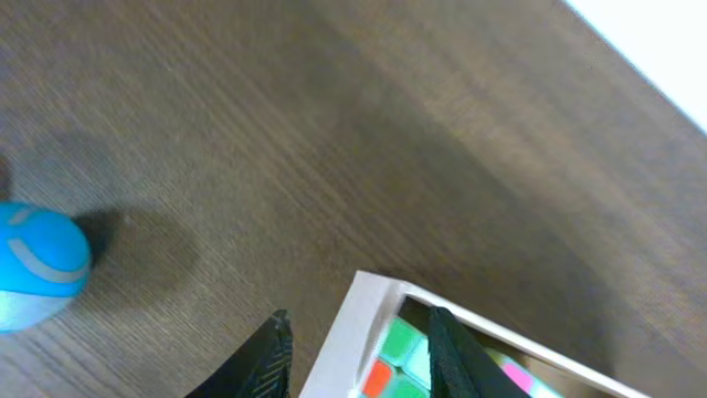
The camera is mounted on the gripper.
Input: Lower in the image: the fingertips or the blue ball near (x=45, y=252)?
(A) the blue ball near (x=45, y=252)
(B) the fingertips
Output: B
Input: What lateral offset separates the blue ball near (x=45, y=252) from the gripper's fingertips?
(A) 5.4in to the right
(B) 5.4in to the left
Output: B
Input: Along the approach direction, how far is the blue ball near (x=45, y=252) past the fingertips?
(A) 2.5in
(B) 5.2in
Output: A
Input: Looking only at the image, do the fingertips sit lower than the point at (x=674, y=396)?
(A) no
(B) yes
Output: A
